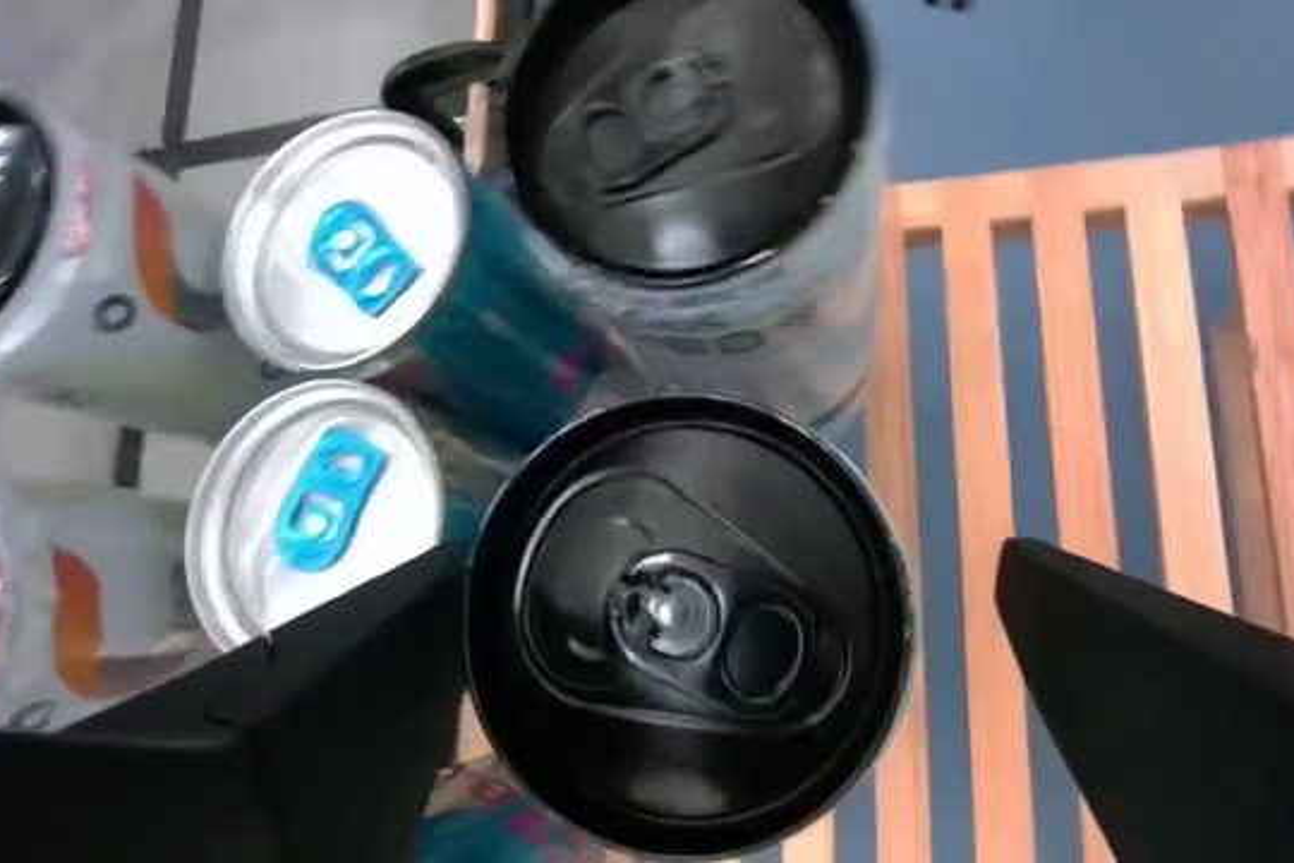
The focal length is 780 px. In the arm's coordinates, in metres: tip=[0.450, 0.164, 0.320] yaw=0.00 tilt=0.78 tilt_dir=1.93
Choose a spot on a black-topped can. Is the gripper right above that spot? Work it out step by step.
Black-topped can: at (686, 629)
Where the gripper would land: (743, 574)
Error right in the image ≈ -0.004 m
Error up in the image ≈ -0.009 m
Image right, in the arm's axes = (cos(yaw), sin(yaw)) = (cos(0.00), sin(0.00)) = (1.000, 0.000)
Image up, in the arm's axes = (-sin(yaw), cos(yaw)) = (0.000, 1.000)
Move = error right × image right + error up × image up = -0.004 × (1.000, 0.000) + (-0.009) × (0.000, 1.000) = (-0.004, -0.009) m
Target = tip + move = (0.450, 0.164) + (-0.004, -0.009) = (0.446, 0.155) m
Length of the move = √((-0.004)² + (-0.009)²) = 0.010 m
Lined up (within 0.02 m)? 0.010 < 0.02, so yes
